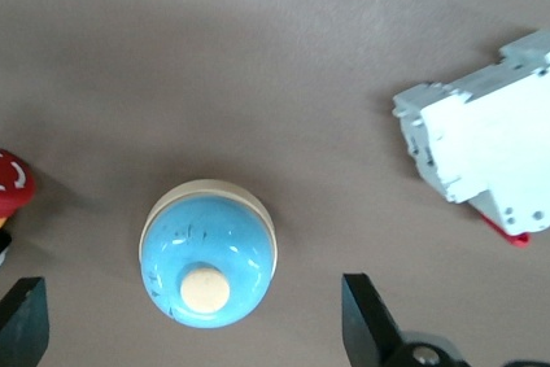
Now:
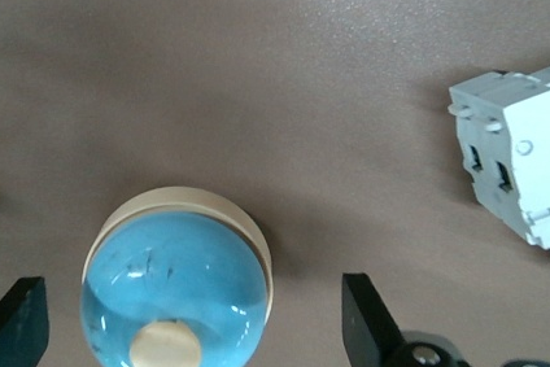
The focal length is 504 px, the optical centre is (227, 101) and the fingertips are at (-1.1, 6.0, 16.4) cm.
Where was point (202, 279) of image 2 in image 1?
[227, 241]
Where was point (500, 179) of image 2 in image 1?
[427, 159]
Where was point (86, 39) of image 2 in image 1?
[130, 75]
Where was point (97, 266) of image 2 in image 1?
[153, 236]
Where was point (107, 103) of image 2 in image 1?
[149, 121]
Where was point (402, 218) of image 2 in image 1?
[367, 193]
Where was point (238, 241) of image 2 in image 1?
[250, 215]
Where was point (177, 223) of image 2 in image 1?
[206, 203]
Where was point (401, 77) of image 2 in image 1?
[358, 90]
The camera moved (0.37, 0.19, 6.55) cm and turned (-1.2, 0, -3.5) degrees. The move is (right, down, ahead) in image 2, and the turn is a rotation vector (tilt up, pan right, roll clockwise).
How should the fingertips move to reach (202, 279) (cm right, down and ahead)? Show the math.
In image 1: (227, 241)
Lens distortion: small
Without the rotation = (227, 241) rotated by (1.2, 0, 3.5) degrees = (219, 229)
Disparity in y = 229 - 279 = -50 px
Pixels from centre = 229 - 101 = 128 px
Depth = (focal length * move down - pixels from centre * move ahead) / disparity = (504 * 0.19 - 128 * 6.55) / (-50) = (95.76 - 838.4) / (-50) = -742.64 / (-50) = 14.9 cm
Right of the camera = (x - centre x) * depth / focal length = (202 - 227) * 14.9 / 504 = -0.7 cm
Down from the camera = (y - centre y) * depth / focal length = (279 - 101) * 14.9 / 504 = 5.3 cm
Offset = (right, down, depth) - fingertips = (-0.7, 5.3, 14.9) - (-1.1, 6.0, 16.4) = (0.4, -0.7, -1.5) cm
Would closing now pinch that exact spot? yes
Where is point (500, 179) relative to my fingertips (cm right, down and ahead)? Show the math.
In image 1: (427, 159)
Lens distortion: small
Without the rotation = (427, 159) rotated by (1.2, 0, 3.5) degrees = (423, 160)
Disparity in x = 423 - 500 = -77 px
Pixels from centre = 423 - 227 = 196 px
Depth = (focal length * move right - pixels from centre * move ahead) / disparity = (504 * 0.37 - 196 * 6.55) / (-77) = (186.48 - 1283.8) / (-77) = -1097.32 / (-77) = 14.3 cm
Right of the camera = (x - centre x) * depth / focal length = (500 - 227) * 14.3 / 504 = 7.7 cm
Down from the camera = (y - centre y) * depth / focal length = (179 - 101) * 14.3 / 504 = 2.2 cm
Offset = (right, down, depth) - fingertips = (7.7, 2.2, 14.3) - (-1.1, 6.0, 16.4) = (8.8, -3.8, -2.1) cm
Would closing now pinch that exact spot? no
